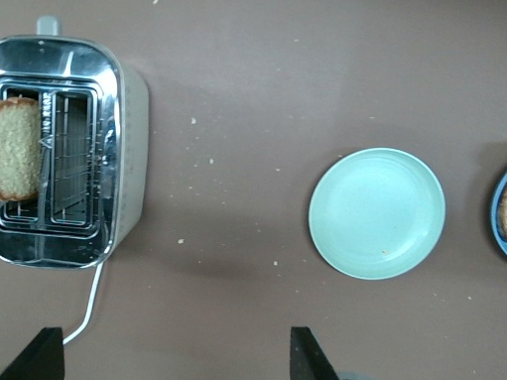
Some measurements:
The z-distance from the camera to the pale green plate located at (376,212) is 0.573 meters.
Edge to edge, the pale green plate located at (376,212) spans 0.199 meters.
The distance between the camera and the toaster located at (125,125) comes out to 0.409 meters.
